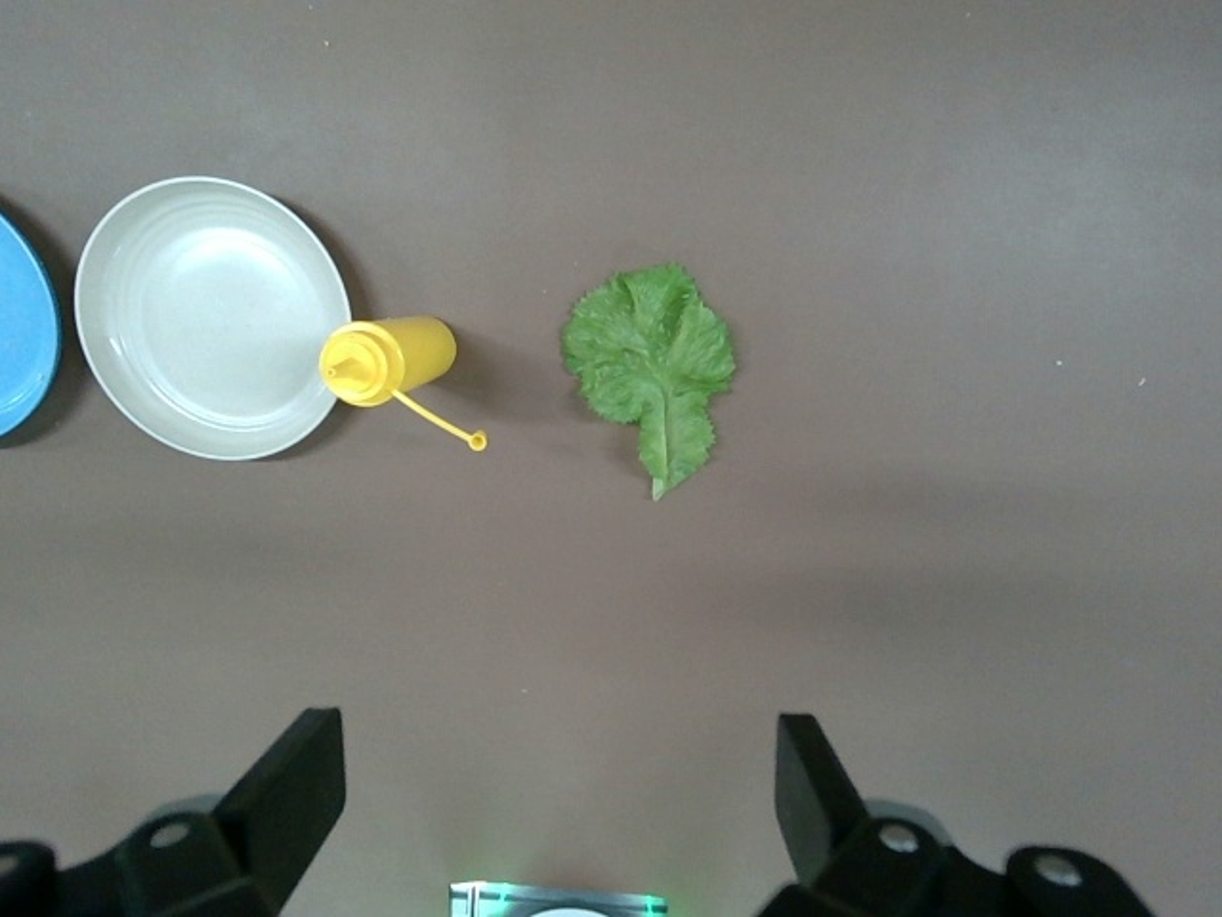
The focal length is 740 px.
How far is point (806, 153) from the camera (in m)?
0.512
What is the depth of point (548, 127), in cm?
51.2
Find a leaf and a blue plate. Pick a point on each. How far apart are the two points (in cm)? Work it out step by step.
Leaf: pixel (646, 348), depth ≈ 52.6 cm
Blue plate: pixel (27, 297), depth ≈ 52.9 cm
Difference across the image ≈ 44.8 cm
Depth difference = 52.9 − 52.6 = 0.3 cm
Straight-line distance = √(difference across the image² + depth difference²) = √(44.8² + 0.3²) = 44.8 cm
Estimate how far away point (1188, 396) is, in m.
0.545
